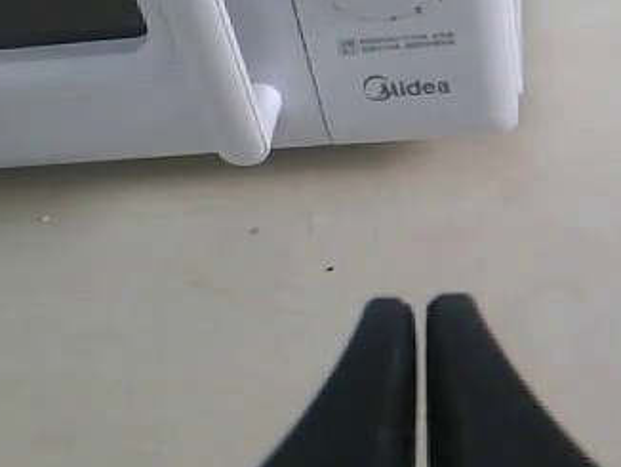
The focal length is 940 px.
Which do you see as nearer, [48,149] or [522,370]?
[522,370]

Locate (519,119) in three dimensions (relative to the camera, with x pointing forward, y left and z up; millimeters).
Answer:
(420, -95, 51)

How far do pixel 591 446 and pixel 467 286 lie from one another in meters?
0.080

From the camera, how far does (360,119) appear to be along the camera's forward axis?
15.27 inches

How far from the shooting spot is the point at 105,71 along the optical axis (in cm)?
41.1

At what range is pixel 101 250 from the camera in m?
0.420

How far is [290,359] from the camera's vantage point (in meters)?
0.350

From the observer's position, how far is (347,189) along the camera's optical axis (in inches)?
16.22

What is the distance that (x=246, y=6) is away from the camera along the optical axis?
0.361m

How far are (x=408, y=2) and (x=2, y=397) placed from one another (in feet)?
0.676

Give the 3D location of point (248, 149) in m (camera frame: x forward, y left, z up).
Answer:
(0.377, 0.025, 0.033)

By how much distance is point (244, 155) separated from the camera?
0.379 m

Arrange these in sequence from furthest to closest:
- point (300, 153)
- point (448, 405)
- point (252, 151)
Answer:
point (300, 153)
point (252, 151)
point (448, 405)

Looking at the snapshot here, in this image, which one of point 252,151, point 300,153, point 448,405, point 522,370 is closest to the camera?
point 448,405

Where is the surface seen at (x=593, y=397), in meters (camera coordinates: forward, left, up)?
(0.307, -0.092, -0.053)

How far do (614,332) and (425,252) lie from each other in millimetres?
82

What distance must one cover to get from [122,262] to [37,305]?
0.118 ft

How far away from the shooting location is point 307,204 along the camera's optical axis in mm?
411

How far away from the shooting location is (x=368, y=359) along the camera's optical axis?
0.100 m

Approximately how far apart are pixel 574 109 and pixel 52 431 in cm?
25.0

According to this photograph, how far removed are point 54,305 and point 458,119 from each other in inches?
7.03

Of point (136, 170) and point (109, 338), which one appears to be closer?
point (109, 338)
